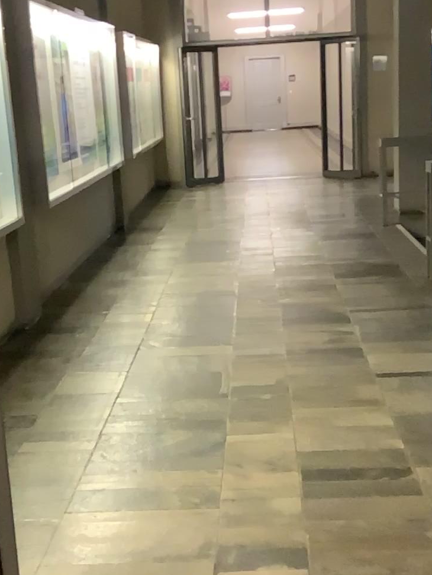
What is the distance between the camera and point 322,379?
4805mm

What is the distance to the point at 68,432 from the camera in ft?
14.0

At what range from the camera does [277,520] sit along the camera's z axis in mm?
3292

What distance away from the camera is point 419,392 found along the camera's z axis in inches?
179

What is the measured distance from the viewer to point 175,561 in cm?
305
